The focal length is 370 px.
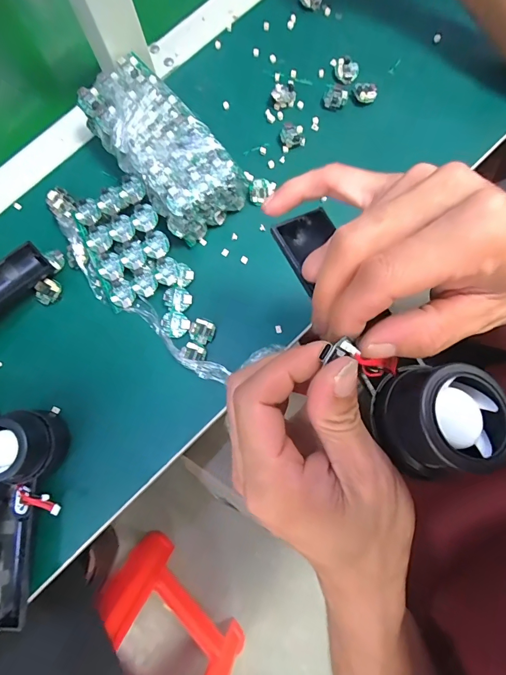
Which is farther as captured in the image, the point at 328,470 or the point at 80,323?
the point at 80,323

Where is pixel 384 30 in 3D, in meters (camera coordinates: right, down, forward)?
(0.143, -0.335, 0.405)

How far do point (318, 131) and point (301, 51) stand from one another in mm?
94

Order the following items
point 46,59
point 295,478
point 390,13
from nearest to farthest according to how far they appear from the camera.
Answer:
point 295,478 < point 390,13 < point 46,59

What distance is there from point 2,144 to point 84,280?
63.5cm

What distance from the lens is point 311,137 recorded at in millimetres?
377

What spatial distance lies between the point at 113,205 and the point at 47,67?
24.30 inches

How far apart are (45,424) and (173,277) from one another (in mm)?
165

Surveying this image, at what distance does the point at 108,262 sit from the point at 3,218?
5.16 inches

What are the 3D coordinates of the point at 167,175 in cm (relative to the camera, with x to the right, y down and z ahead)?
(-7.5, -14.2, 32.5)

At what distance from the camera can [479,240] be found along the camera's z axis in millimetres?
140

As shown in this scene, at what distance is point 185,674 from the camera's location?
2.923ft

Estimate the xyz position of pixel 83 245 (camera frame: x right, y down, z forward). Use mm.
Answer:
(-157, -86, 345)

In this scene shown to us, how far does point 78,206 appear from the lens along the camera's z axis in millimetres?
344

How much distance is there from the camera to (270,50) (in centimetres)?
39.3

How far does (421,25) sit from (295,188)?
14.33 inches

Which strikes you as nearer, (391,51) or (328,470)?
(328,470)

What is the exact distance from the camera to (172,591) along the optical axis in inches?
32.38

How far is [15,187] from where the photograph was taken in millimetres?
380

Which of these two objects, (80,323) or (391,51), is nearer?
(80,323)

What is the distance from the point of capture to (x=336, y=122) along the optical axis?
383mm

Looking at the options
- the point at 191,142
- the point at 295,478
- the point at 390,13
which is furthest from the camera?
the point at 390,13

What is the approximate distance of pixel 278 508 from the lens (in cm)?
15.9
